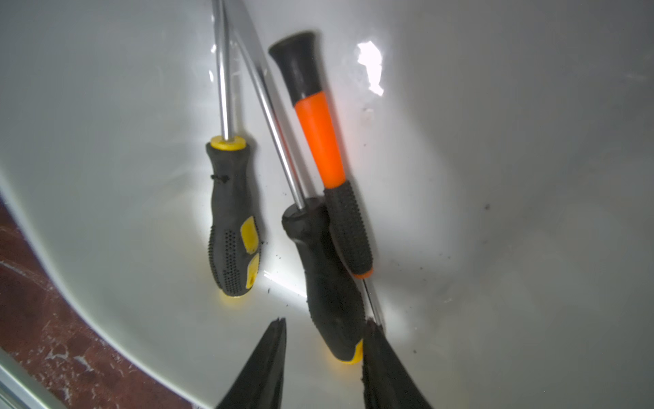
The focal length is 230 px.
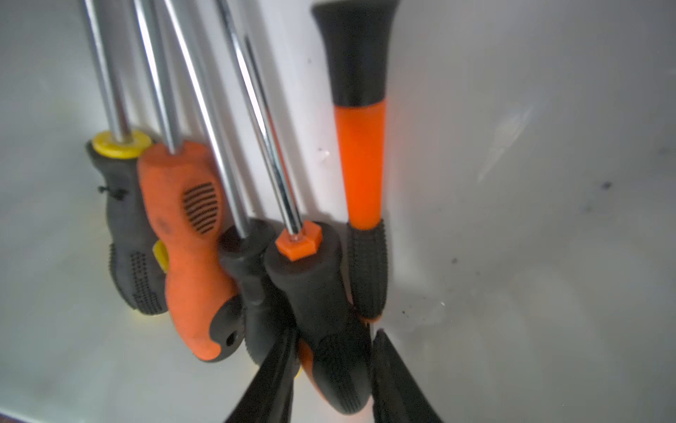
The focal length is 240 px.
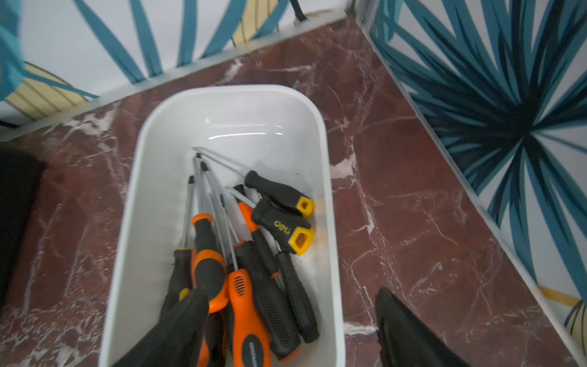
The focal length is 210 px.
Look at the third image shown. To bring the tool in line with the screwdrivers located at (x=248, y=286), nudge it left.
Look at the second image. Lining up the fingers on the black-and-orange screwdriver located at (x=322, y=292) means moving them 0 centimeters left and 3 centimeters up.
